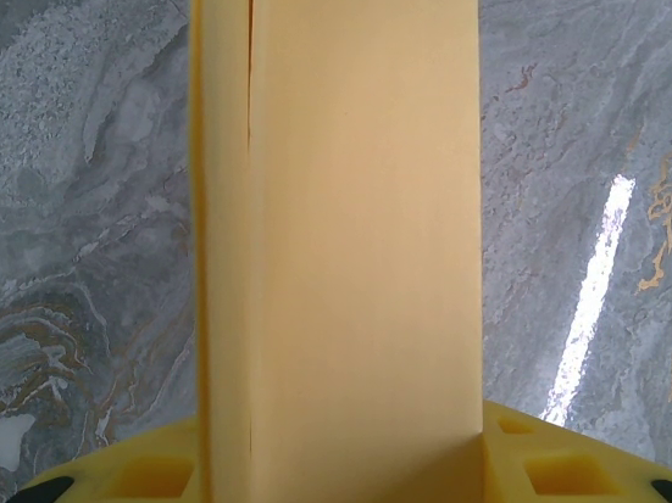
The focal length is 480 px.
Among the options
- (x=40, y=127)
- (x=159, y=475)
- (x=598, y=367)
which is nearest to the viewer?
(x=159, y=475)

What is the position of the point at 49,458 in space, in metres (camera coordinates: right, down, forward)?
(-0.107, 0.078, 0.180)

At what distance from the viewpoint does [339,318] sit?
72 mm

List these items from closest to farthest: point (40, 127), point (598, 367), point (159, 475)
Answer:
point (159, 475)
point (598, 367)
point (40, 127)

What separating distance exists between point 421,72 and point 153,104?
144 millimetres

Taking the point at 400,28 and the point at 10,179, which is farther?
the point at 10,179

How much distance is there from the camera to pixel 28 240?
0.19 metres

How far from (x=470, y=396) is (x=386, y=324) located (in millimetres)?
18

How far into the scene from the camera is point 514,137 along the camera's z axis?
17.8 centimetres

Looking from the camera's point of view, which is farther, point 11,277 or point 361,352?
point 11,277

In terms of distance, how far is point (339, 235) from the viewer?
7.3 centimetres

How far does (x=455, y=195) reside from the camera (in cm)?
7.6

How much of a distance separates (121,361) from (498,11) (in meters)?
0.20

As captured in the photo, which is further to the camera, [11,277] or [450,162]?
[11,277]

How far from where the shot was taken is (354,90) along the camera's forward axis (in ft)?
0.24

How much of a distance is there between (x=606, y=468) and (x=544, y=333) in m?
0.12

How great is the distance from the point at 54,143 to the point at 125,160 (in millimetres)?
30

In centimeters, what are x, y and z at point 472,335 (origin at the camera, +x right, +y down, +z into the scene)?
(2.2, 1.3, 7.6)

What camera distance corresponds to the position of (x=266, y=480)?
6.9 cm

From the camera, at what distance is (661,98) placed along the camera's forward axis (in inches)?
6.93

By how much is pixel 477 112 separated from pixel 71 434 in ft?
0.60

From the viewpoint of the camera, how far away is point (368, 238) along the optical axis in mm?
73

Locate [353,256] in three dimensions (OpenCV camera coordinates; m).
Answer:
(0.003, 0.001, 0.073)
